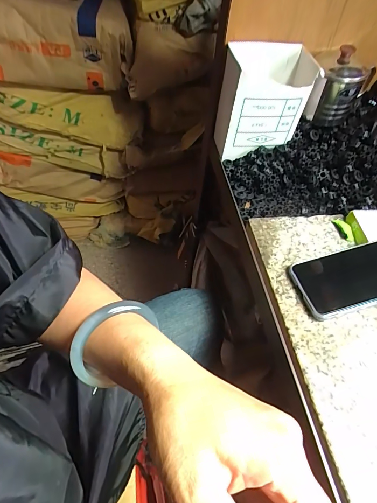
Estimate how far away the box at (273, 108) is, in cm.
48.2
